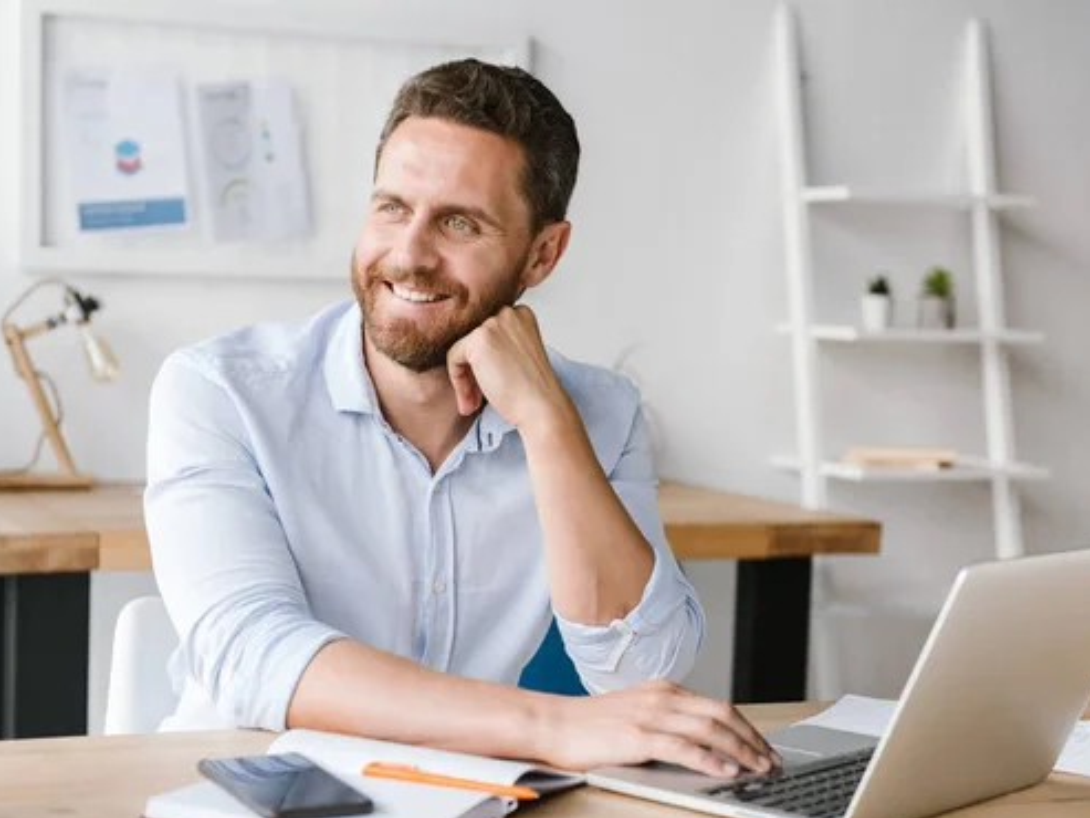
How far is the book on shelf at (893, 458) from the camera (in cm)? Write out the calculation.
Edges: (843, 456), (958, 460)
Actual size parallel to the image plane ≈ 20.2 cm
Apparent size = √((958 - 843)² + (460 - 456)²) = 115 px
Focal length ≈ 2850 px
Distance = focal length × actual size / apparent size = 2850 × 20.2 / 115 = 500.6 cm
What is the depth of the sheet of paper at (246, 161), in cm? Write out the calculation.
Edges: (242, 80), (265, 244)
Actual size parallel to the image plane ≈ 26.5 cm
Apparent size = √((265 - 242)² + (244 - 80)²) = 166 px
Distance = focal length × actual size / apparent size = 2850 × 26.5 / 166 = 455.0 cm
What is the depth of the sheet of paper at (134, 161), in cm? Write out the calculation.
Edges: (124, 70), (124, 231)
Actual size parallel to the image plane ≈ 25.1 cm
Apparent size = 231 - 70 = 161 px
Distance = focal length × actual size / apparent size = 2850 × 25.1 / 161 = 444.3 cm
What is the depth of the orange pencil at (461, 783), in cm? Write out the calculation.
Edges: (363, 767), (539, 795)
Actual size parallel to the image plane ≈ 13.8 cm
Apparent size = √((539 - 363)² + (795 - 767)²) = 178 px
Distance = focal length × actual size / apparent size = 2850 × 13.8 / 178 = 221.0 cm
